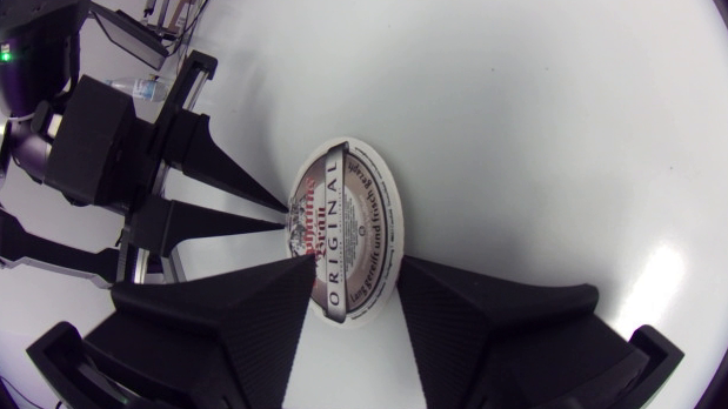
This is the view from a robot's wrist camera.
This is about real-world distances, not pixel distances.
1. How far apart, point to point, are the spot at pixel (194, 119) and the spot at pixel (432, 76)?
Close to 12.5 centimeters.
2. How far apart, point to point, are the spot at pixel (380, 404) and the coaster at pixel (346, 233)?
Close to 10.9 centimeters.
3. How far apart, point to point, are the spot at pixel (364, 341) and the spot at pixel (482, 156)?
Close to 11.0 centimeters.
